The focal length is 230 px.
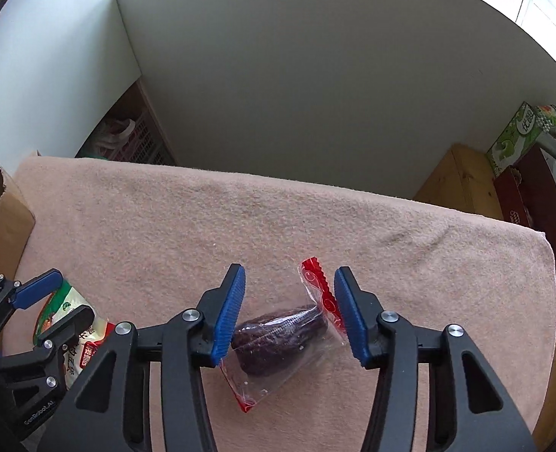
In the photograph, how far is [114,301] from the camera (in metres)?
0.135

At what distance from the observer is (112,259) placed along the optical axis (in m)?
0.147

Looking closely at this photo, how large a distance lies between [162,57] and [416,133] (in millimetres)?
721

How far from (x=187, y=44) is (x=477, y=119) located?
781 mm

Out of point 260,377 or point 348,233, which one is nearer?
point 260,377

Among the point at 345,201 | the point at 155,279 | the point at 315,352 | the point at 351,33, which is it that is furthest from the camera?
the point at 351,33

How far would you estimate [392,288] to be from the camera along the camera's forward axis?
13.3 cm

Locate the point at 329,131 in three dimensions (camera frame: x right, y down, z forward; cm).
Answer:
(14.0, -26.0, 59.8)

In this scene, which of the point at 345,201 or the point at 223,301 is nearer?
the point at 223,301

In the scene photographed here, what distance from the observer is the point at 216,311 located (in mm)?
83

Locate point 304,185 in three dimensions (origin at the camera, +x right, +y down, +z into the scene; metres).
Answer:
(0.020, -0.032, 0.179)

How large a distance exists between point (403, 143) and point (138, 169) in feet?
2.121

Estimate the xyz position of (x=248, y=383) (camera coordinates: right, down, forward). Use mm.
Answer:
(-15, 76, 93)

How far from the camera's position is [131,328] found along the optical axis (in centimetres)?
6.9

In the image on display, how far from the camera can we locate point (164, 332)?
0.226 ft

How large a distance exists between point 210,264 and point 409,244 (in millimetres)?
134

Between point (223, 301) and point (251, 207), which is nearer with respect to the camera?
point (223, 301)

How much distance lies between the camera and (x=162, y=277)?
14.2 centimetres

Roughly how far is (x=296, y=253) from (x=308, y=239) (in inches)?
0.49

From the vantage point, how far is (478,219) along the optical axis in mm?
155

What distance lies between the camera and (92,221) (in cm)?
16.1

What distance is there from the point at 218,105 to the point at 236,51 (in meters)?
0.182

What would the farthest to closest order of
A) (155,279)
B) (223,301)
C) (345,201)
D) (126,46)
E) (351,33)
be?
(126,46), (351,33), (345,201), (155,279), (223,301)
